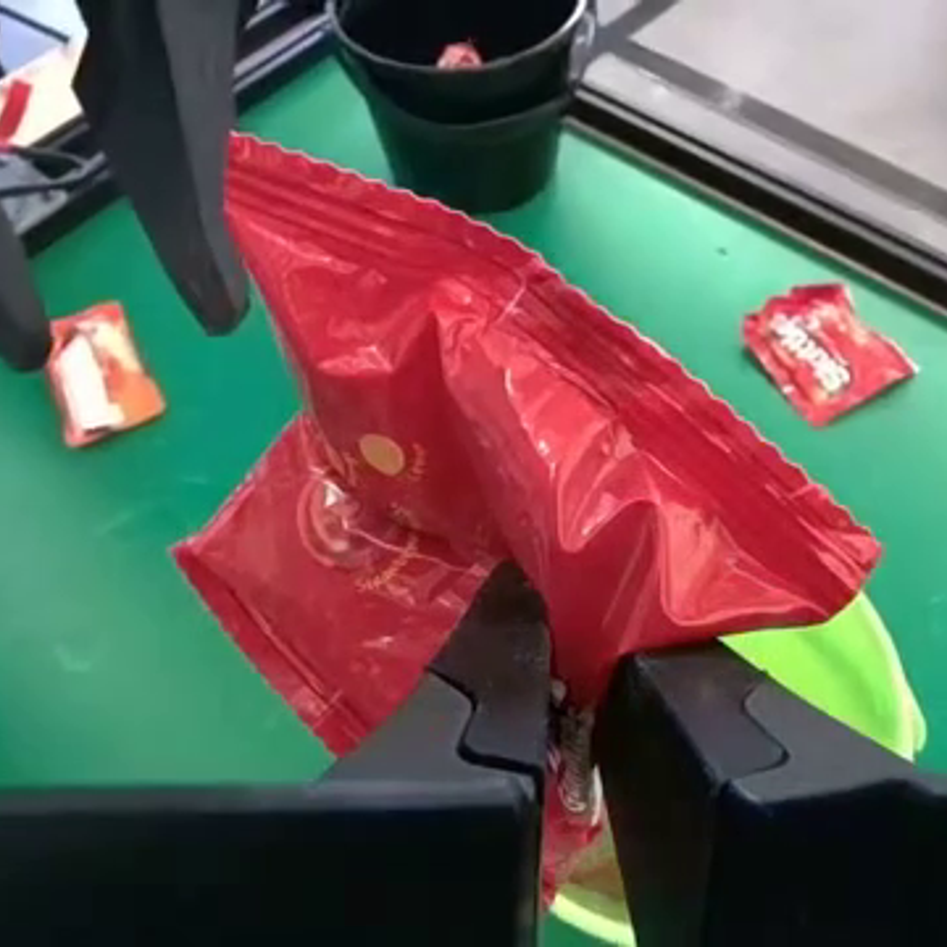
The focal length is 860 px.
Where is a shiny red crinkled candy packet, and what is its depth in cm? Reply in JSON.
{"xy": [832, 359], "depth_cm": 46.3}
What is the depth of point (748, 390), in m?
0.466
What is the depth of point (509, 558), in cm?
10.7
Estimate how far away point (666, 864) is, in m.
0.072
